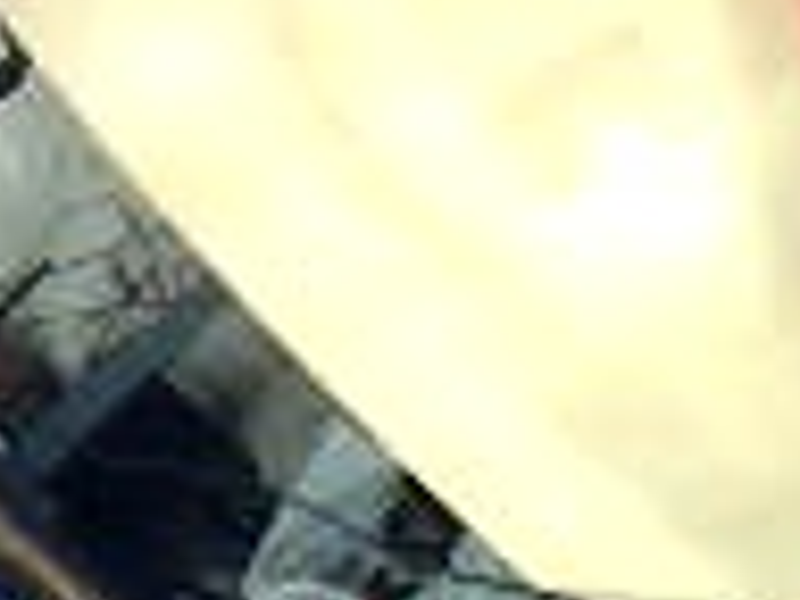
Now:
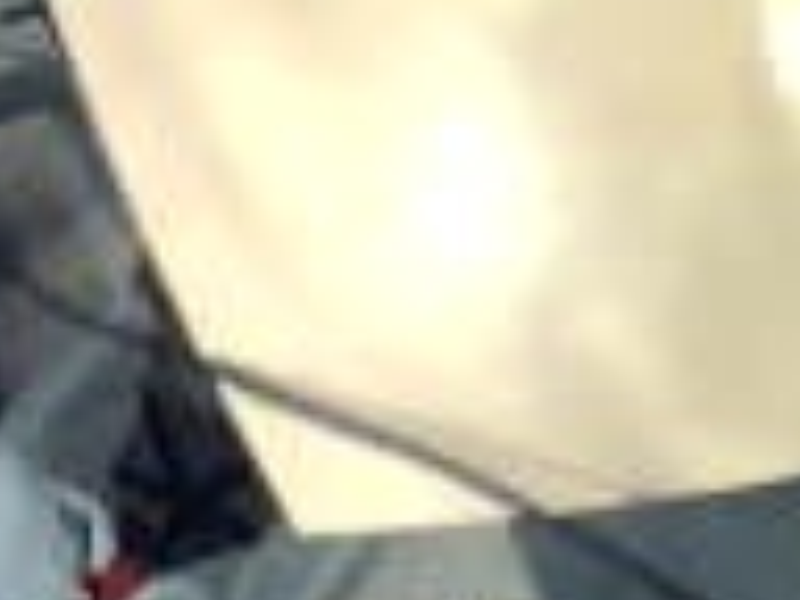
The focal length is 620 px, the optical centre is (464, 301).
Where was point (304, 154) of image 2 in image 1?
[604, 517]
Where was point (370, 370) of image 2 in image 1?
[667, 599]
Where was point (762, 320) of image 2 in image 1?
out of view
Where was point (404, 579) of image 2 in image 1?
hidden
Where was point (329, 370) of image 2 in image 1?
out of view
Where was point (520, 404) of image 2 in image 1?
out of view
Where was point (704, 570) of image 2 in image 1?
out of view
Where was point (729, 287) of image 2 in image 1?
out of view
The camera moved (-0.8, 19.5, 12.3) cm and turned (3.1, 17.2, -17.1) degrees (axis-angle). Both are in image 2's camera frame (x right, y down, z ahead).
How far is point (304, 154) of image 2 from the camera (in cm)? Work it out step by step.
In image 1: (604, 517)
Lens distortion: too large to triangulate
Depth ≈ 20.9 cm
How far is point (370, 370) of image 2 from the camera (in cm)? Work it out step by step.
In image 1: (667, 599)
Lens distortion: too large to triangulate
Depth ≈ 24.0 cm
